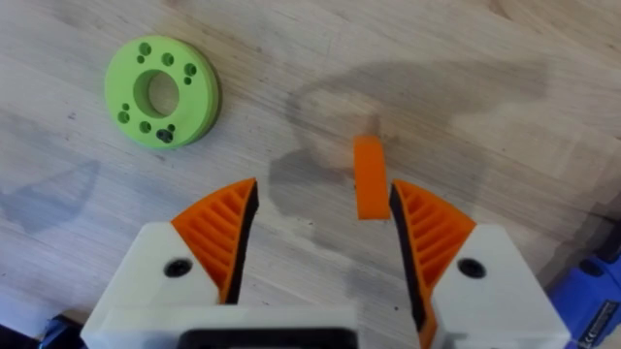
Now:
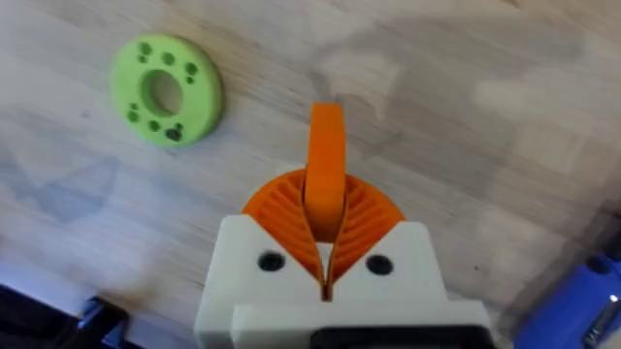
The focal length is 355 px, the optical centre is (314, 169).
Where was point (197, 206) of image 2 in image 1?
hidden
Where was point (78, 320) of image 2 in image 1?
[38, 342]
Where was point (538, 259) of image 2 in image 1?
[531, 264]
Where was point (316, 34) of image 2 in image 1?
[316, 37]
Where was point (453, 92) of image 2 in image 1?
[449, 97]
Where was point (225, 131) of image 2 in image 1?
[219, 133]
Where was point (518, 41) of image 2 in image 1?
[510, 49]
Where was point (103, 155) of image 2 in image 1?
[84, 159]
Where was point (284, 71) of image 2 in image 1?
[282, 73]
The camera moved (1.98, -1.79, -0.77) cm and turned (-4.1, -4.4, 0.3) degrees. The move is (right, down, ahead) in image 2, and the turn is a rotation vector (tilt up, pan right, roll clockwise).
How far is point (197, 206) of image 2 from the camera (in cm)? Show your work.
In image 1: hidden, so can't triangulate
Depth ~ 33.8 cm
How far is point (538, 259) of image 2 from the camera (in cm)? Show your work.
In image 1: (531, 264)
Lens distortion: small
Corrected for the turn = (531, 264) rotated by (4.1, 4.4, -0.3) degrees = (567, 240)
Shift in x = 567 - 538 = 29 px
Pixels from centre = 567 - 314 = 253 px
Depth = (focal length * move right - pixels from centre * move ahead) / shift = (355 * 1.98 - 253 * (-0.77)) / 29 = (702.9 - (-194.81)) / 29 = 897.71 / 29 = 31.0 cm
